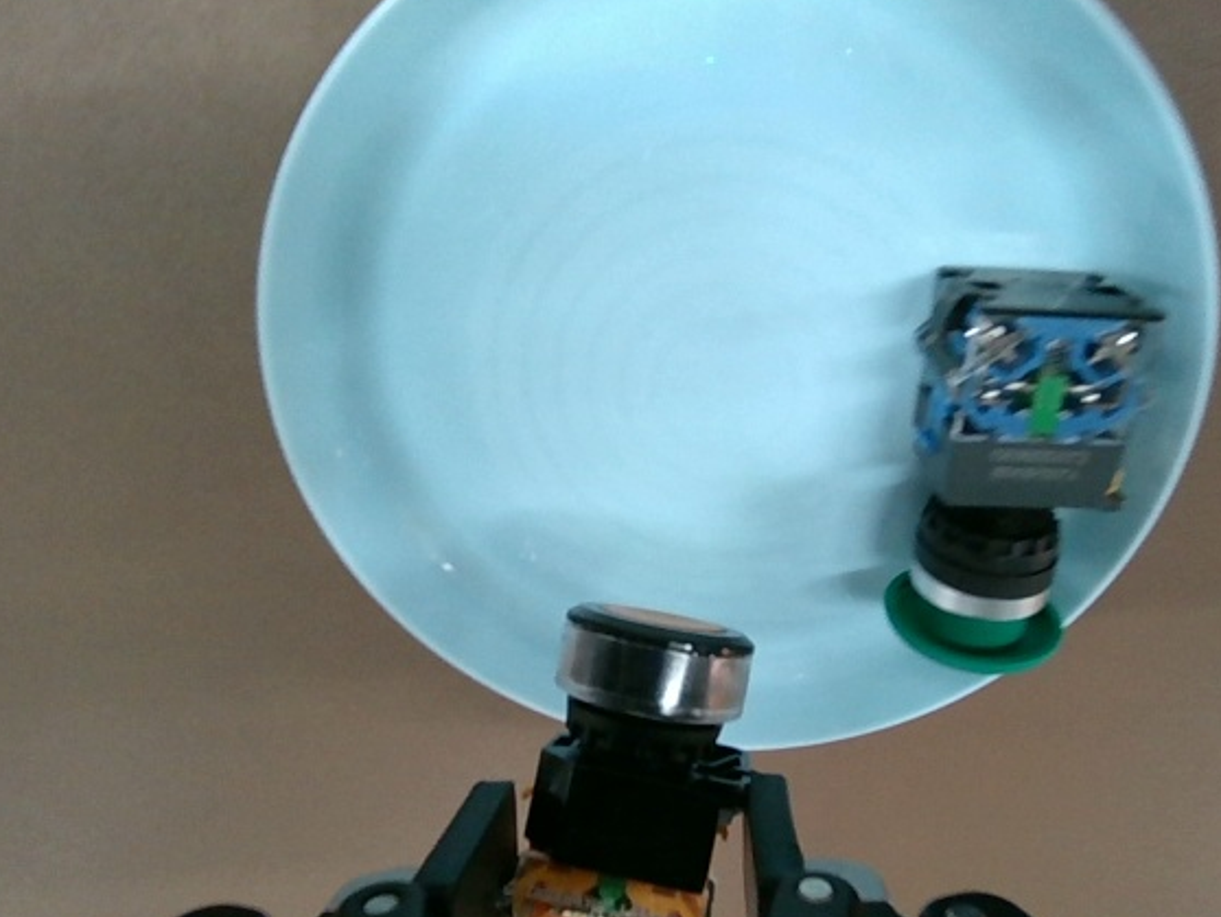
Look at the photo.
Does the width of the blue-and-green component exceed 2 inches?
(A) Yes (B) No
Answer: (B)
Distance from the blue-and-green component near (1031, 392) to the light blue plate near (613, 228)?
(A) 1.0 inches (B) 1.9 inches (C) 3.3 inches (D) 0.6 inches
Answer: (C)
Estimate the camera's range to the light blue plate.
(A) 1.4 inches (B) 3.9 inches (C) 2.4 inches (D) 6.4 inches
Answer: (D)
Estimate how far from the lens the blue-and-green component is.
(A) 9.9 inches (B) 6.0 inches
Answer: (B)
